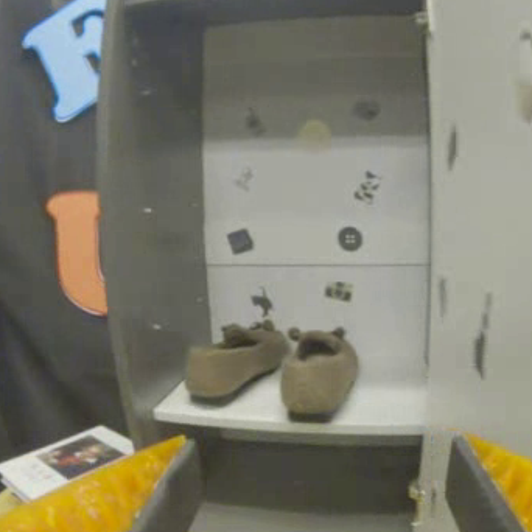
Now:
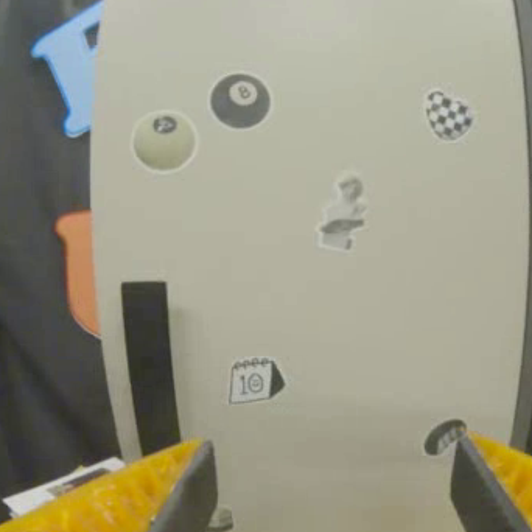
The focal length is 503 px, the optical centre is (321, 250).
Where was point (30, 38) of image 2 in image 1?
[21, 29]
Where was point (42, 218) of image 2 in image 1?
[35, 200]
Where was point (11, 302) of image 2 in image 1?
[7, 280]
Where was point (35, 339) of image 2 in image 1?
[29, 316]
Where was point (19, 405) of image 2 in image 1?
[15, 379]
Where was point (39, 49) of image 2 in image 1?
[29, 40]
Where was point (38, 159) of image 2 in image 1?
[30, 145]
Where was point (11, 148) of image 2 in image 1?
[6, 135]
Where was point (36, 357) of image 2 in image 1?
[31, 332]
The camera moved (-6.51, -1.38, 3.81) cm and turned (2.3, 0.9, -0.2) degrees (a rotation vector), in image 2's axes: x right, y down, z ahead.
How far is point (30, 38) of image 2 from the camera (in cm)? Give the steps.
In image 1: (21, 29)
Lens distortion: too large to triangulate
Estimated depth ≈ 98.3 cm
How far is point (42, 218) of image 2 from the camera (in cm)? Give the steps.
In image 1: (35, 200)
Lens distortion: too large to triangulate
Estimated depth ≈ 98.6 cm
